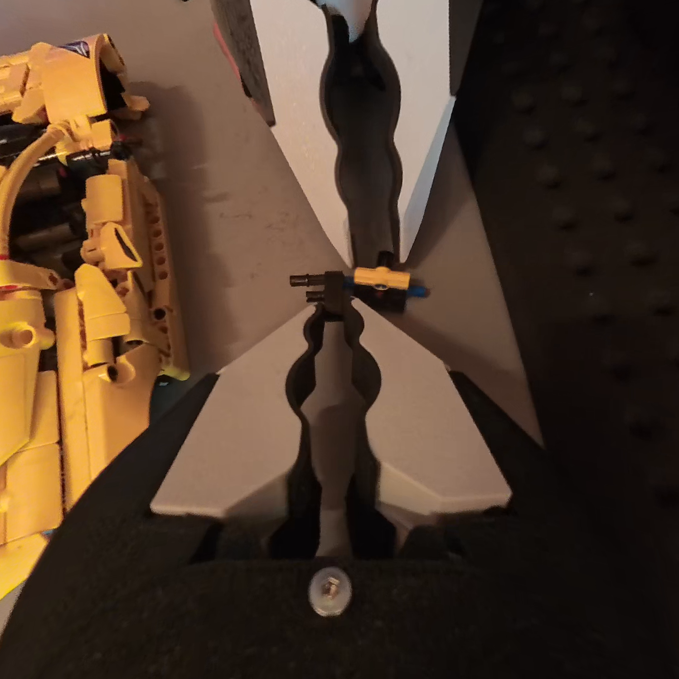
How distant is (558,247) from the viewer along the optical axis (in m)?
0.15

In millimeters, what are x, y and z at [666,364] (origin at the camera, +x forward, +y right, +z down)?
(136, 122, 9)

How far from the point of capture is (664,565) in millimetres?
119

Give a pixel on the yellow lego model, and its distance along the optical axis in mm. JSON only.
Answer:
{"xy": [31, 288], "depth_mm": 122}

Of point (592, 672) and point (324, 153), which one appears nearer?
point (592, 672)

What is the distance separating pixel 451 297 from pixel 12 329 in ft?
0.54

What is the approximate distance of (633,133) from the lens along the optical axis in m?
0.17

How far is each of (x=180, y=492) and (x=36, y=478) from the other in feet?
0.24

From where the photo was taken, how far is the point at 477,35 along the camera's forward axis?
190mm

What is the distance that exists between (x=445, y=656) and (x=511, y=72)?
0.758 ft

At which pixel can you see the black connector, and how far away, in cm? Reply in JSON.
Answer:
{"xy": [327, 290], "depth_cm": 15.2}

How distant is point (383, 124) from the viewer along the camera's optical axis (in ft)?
0.66

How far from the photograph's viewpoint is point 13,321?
11.4cm

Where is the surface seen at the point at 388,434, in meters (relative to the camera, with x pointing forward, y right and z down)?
(0.078, 0.011, 0.020)

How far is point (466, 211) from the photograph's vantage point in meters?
0.18

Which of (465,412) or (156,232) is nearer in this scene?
(465,412)

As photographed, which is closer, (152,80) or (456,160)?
(456,160)

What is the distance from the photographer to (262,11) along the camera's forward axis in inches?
4.87

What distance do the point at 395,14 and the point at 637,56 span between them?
14.0 cm

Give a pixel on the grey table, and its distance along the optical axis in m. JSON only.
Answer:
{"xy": [233, 203], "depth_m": 0.192}
